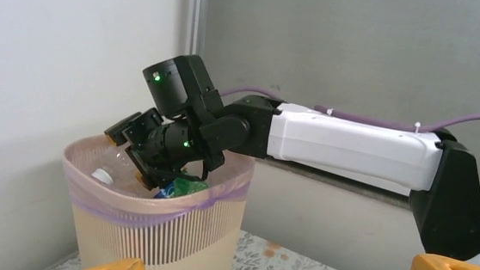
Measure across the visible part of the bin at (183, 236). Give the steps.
True span ≈ 23.7 cm
Opposite edges: (78, 238), (232, 258)
Span in the image = sqrt((232 - 78)^2 + (258 - 238)^2) = 155 px
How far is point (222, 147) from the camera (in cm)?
39.4
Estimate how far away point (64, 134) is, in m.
0.67
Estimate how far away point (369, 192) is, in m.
0.86
